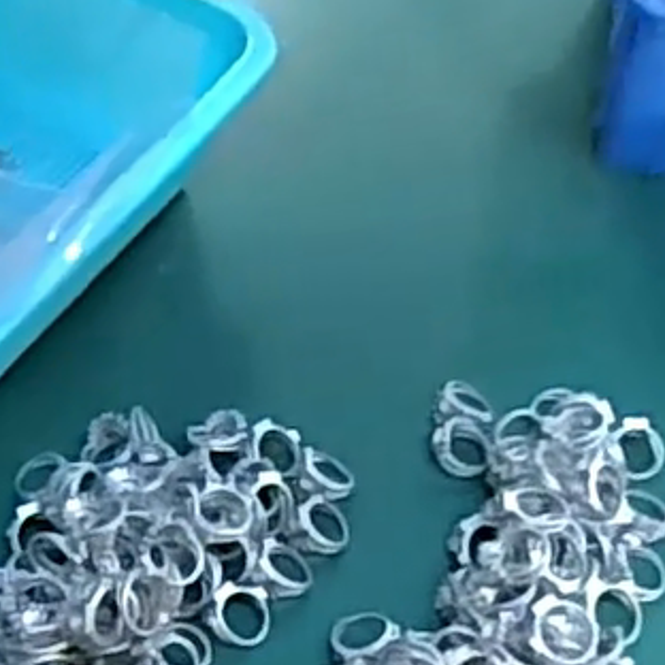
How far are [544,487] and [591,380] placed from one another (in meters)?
0.087

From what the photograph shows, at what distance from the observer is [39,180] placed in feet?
1.746

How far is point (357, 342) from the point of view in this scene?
0.517 m

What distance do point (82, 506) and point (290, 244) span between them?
19.1 cm

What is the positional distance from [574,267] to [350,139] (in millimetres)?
117

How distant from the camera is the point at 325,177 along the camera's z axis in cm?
57.4

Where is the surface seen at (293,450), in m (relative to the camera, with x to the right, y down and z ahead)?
(-0.015, 0.043, 0.459)

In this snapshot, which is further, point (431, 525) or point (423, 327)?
point (423, 327)

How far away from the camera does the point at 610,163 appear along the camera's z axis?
60.8 centimetres

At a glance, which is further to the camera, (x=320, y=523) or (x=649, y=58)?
(x=649, y=58)

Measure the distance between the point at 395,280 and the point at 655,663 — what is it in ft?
0.643

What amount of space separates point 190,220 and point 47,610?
8.58 inches

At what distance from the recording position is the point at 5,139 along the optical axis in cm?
54.2

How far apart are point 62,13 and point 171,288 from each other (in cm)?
13.7

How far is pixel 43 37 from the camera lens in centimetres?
55.7

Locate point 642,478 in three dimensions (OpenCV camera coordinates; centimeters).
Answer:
(11.4, 5.5, 47.9)

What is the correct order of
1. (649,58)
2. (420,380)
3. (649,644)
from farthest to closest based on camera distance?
(649,58) → (420,380) → (649,644)

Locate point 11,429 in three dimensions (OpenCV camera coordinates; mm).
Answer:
(-118, 35, 452)

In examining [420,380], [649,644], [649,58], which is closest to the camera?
[649,644]

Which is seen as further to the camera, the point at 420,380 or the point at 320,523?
the point at 420,380

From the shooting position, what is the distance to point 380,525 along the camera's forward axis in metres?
0.448

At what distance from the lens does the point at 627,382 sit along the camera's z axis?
516 mm

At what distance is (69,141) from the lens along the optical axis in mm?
543
